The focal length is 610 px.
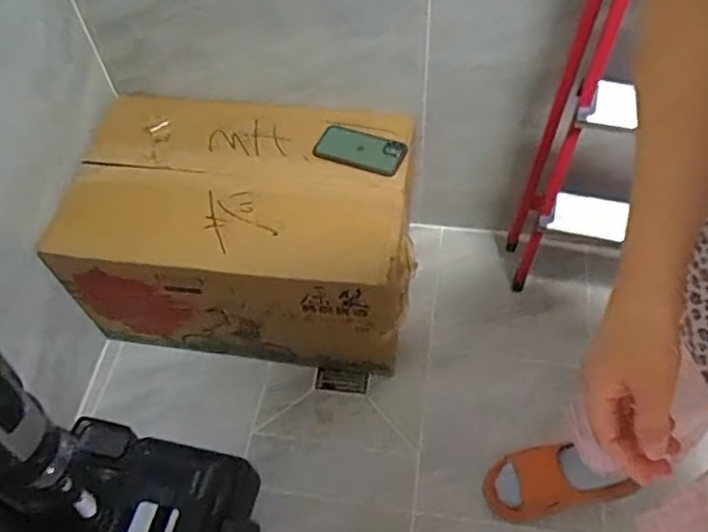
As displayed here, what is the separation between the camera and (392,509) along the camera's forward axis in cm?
99.6

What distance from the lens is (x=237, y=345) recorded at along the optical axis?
1.116m

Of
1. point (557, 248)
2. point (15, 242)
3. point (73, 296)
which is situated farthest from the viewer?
point (557, 248)

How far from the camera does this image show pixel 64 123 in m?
0.952

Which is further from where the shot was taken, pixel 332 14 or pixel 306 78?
pixel 306 78

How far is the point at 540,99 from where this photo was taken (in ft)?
3.442

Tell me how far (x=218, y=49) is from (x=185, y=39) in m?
0.058

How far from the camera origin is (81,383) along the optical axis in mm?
1052

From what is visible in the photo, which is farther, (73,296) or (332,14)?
(73,296)

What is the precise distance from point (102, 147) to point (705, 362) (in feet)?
3.018

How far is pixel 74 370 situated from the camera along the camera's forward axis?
104.0cm

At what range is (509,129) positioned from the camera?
3.613ft

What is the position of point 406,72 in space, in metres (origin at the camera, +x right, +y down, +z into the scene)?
(0.088, -0.325, 1.020)

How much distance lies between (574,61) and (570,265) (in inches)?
17.90

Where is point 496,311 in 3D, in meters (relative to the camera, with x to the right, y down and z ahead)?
(0.275, 0.088, 1.178)

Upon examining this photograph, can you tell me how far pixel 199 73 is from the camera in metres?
1.115

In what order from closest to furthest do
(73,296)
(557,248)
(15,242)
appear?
(15,242)
(73,296)
(557,248)

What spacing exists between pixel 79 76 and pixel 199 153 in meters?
0.233

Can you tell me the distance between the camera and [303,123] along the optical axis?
3.535 ft

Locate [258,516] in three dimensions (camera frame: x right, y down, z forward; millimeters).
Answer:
(-153, 401, 975)

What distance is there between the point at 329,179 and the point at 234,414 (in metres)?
0.445

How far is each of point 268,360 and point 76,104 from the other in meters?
0.552

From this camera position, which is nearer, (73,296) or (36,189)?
(36,189)
